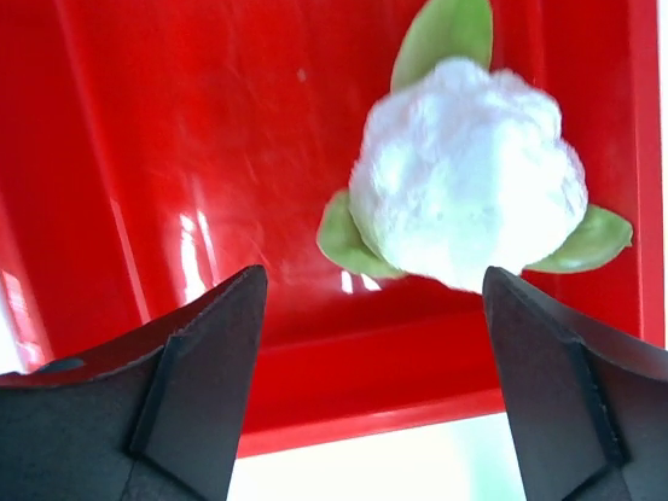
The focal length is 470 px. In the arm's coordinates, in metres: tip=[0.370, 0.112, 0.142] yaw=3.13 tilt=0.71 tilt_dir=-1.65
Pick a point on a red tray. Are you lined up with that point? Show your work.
Red tray: pixel (168, 79)
Where the gripper would land if lowered straight down: (365, 231)
Error right in the image ≈ -0.103 m
Error up in the image ≈ 0.077 m
Image right, in the arm's axes = (cos(yaw), sin(yaw)) = (cos(3.13), sin(3.13)) = (-1.000, 0.012)
Image up, in the arm's axes = (-sin(yaw), cos(yaw)) = (-0.012, -1.000)
Move = error right · image right + error up · image up = -0.103 · (-1.000, 0.012) + 0.077 · (-0.012, -1.000) = (0.102, -0.078) m
New position = tip + move = (0.370, 0.112) + (0.102, -0.078) = (0.472, 0.034) m
Distance to move = √(0.102² + (-0.078)²) = 0.128 m
Lined up (within 0.02 m)? 0.128 ≥ 0.02, so no
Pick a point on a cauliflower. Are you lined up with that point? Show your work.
Cauliflower: pixel (466, 175)
Where the gripper would land if lowered straight down: (365, 231)
Error right in the image ≈ 0.044 m
Error up in the image ≈ 0.028 m
Image right, in the arm's axes = (cos(yaw), sin(yaw)) = (cos(3.13), sin(3.13)) = (-1.000, 0.012)
Image up, in the arm's axes = (-sin(yaw), cos(yaw)) = (-0.012, -1.000)
Move = error right · image right + error up · image up = 0.044 · (-1.000, 0.012) + 0.028 · (-0.012, -1.000) = (-0.044, -0.027) m
New position = tip + move = (0.370, 0.112) + (-0.044, -0.027) = (0.326, 0.085) m
Distance to move = √((-0.044)² + (-0.027)²) = 0.052 m
Lined up (within 0.02 m)? 0.052 ≥ 0.02, so no
